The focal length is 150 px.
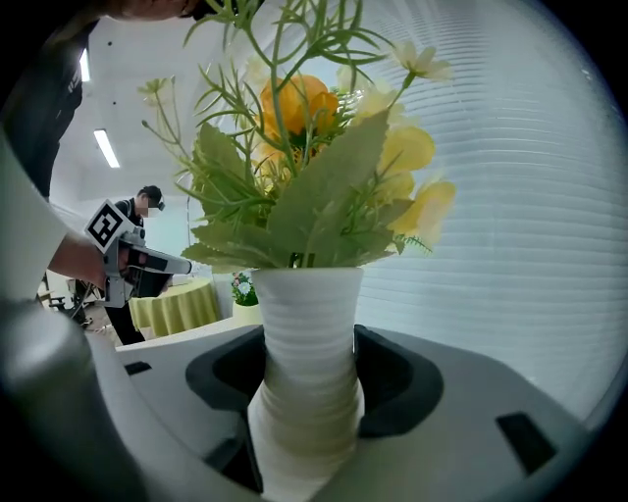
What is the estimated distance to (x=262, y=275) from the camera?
0.074 meters

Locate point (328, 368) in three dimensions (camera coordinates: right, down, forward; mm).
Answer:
(8, 68, 72)

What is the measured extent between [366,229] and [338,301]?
0.143 ft

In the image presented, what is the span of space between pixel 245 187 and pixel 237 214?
16 mm

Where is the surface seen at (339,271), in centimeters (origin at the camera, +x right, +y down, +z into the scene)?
(1.1, 1.0, 7.0)

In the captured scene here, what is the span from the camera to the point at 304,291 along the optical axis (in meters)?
0.068

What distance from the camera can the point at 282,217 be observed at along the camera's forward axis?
0.073 m

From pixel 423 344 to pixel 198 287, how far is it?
1346 millimetres

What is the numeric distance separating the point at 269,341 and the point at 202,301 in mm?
1288

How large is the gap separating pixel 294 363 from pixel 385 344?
5.1 cm

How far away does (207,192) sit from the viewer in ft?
0.242

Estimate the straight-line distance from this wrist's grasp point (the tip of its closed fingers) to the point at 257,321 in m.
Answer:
0.370

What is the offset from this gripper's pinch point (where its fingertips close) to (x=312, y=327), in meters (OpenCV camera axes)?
(0.006, -0.013, -0.036)

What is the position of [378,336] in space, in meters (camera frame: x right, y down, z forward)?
(0.038, 0.052, 0.077)

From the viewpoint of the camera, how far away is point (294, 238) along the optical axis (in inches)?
3.08

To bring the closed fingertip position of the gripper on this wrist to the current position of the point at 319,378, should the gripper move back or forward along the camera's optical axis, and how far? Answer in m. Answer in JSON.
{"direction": "back", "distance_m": 0.037}

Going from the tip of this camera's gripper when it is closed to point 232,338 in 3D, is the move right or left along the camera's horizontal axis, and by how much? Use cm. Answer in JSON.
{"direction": "left", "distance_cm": 4.2}

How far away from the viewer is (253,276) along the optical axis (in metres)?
0.079

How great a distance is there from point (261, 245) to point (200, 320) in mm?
1300

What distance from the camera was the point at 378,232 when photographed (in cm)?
8.4

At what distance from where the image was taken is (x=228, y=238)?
76 millimetres

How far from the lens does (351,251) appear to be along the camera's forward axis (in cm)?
8.4
